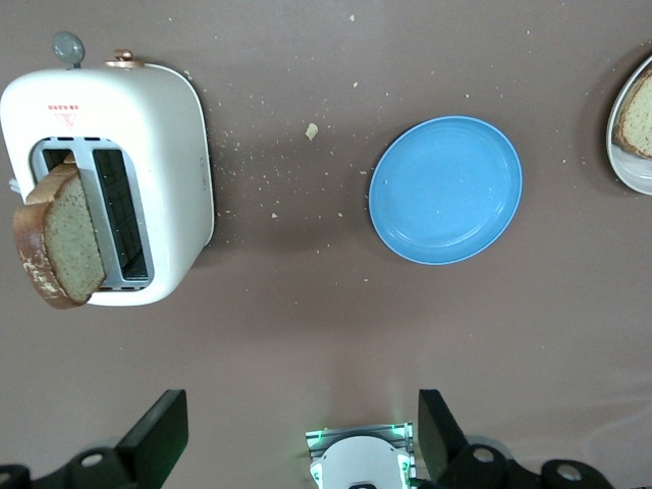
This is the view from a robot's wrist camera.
Quick check: width of the plate at (446,183)?
7.8 inches.
The length of the slice at (55,238) is what?
4.1 inches.
What's the 3D distance the slice at (55,238) to the plate at (446,183)?
17.0 inches.
Check which of the toaster and the plate at (446,183) is farther from the camera.
The plate.
